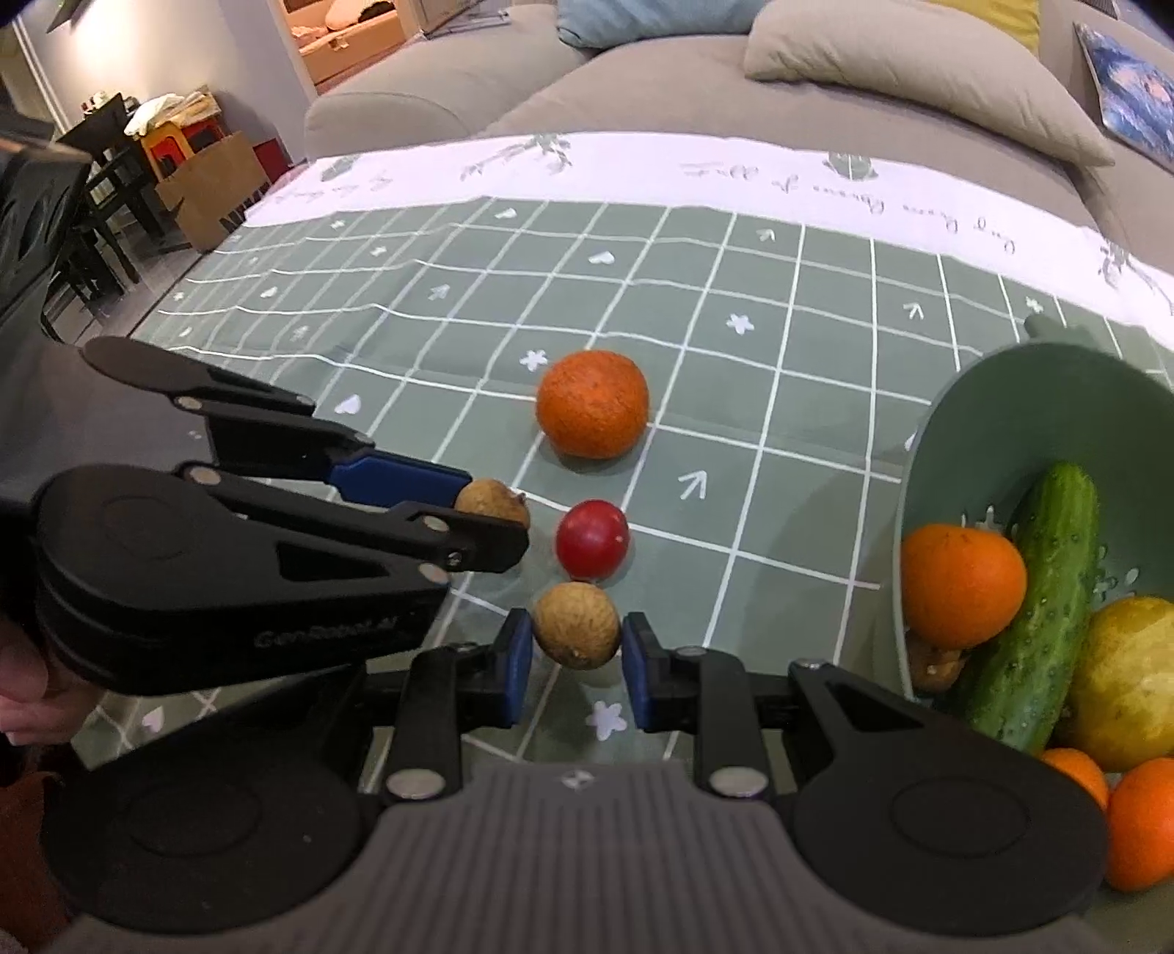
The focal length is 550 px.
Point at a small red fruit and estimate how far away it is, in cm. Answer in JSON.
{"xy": [593, 538], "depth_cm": 19.5}
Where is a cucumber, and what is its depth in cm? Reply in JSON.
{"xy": [1012, 687], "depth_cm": 11.2}
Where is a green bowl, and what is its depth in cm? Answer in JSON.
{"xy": [1049, 398], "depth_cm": 14.2}
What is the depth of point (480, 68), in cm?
59.6
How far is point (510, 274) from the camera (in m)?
0.33
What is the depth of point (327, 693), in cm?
8.0
